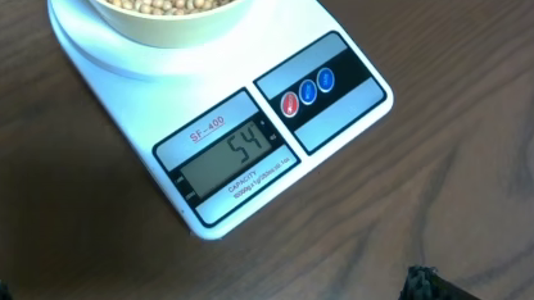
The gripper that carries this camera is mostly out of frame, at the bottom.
How far left or right should I steer the arm to line up with the scale at <333, 113>?
7.6 cm right

In the wrist view, how should the gripper be shifted to sit in line with the bowl at <170, 22>?
1.7 cm left, 4.0 cm up

Distance the end effector must still advance to draw level with the scale at <333, 113>?
16.4 cm

If the gripper moves 33 cm in the direction it points, is it still short of the bowl at <170, 22>, or not? Answer yes or no.
No

